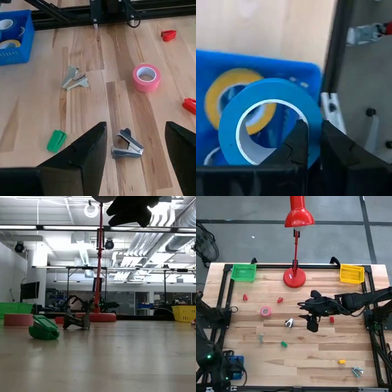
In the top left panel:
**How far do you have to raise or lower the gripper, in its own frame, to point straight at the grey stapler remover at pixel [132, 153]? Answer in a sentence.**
I'd say 0.139 metres down.

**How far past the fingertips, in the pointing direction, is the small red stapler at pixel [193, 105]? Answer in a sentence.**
That'd be 0.229 metres.

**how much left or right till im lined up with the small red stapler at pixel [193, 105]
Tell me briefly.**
Around 0.133 metres to the right.

